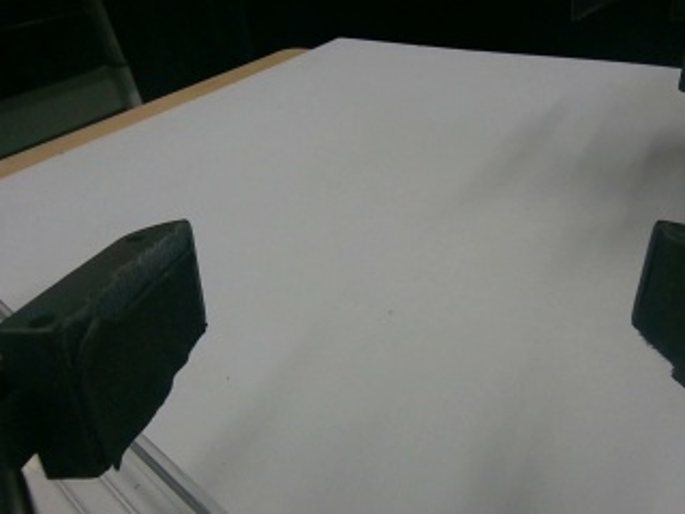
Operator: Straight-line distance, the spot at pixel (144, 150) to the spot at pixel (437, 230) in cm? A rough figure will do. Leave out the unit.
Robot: 27
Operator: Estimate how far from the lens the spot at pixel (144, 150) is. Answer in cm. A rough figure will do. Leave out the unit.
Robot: 40
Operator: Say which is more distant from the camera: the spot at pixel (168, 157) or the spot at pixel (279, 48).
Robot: spot at pixel (279, 48)
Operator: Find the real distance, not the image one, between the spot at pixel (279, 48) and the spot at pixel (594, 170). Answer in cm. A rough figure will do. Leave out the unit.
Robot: 132
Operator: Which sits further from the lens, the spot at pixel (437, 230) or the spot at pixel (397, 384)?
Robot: spot at pixel (437, 230)
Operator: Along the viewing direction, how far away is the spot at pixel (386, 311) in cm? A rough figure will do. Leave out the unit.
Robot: 22
